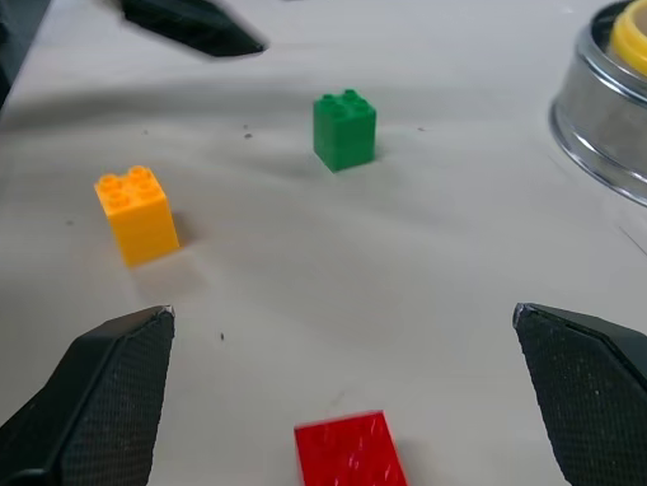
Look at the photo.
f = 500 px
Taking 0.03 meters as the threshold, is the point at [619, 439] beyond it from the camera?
Yes
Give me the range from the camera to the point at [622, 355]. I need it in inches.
Roughly 2.9 inches.
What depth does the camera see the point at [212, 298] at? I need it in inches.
Close to 9.6 inches.
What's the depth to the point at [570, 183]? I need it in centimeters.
The camera is 32.0 centimeters from the point at [570, 183].
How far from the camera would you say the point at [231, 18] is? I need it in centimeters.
About 24.1 centimeters from the camera.
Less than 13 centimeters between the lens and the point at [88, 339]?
Yes
